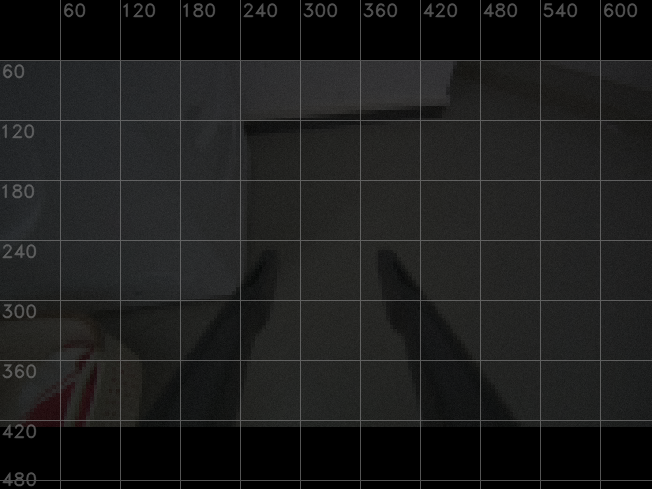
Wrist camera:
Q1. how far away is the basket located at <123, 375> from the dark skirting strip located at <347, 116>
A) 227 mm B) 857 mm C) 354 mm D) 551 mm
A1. B) 857 mm

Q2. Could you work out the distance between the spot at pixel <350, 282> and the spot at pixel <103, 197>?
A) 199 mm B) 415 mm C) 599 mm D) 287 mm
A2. B) 415 mm

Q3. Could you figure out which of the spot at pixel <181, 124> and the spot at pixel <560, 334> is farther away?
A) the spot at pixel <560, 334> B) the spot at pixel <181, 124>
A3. A) the spot at pixel <560, 334>

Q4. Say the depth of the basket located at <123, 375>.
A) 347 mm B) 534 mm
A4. A) 347 mm

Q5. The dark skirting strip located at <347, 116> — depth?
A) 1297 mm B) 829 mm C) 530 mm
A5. B) 829 mm

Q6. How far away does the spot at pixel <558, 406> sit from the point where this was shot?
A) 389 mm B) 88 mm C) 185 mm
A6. A) 389 mm

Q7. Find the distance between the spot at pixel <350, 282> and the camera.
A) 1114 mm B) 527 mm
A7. B) 527 mm

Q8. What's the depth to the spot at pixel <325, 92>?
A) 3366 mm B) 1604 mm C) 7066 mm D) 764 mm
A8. D) 764 mm

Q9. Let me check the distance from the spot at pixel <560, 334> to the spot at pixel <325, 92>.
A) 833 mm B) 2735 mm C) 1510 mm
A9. A) 833 mm

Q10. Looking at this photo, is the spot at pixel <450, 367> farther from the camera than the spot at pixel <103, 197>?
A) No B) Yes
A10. A) No

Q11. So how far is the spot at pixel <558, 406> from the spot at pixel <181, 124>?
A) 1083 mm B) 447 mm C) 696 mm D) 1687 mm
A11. C) 696 mm

